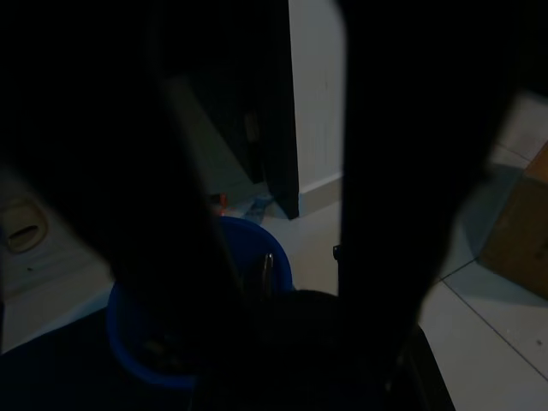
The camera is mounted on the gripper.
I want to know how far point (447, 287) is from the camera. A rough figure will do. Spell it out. Seventy-seven centimetres
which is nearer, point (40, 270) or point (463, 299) Point (463, 299)
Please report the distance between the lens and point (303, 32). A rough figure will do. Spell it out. Sixty-one centimetres
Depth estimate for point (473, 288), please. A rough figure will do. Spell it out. Seventy-seven centimetres
